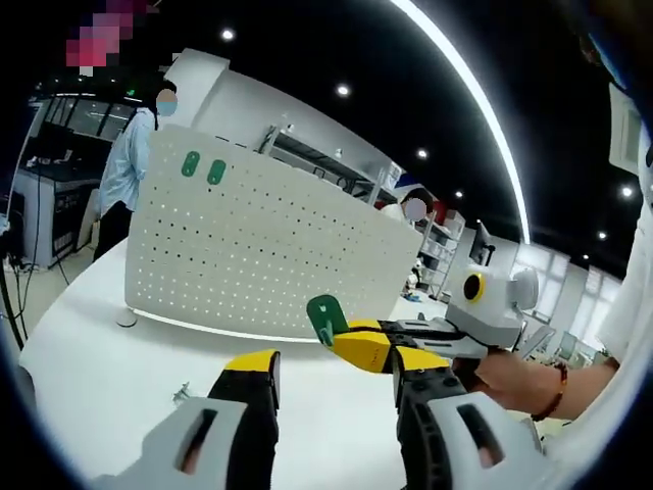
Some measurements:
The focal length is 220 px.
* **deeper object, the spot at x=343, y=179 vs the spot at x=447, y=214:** the spot at x=447, y=214
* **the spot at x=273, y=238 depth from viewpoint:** 0.4 metres
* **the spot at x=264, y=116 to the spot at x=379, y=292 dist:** 2.8 metres
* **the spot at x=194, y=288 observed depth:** 0.3 metres
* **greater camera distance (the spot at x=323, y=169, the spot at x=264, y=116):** the spot at x=323, y=169
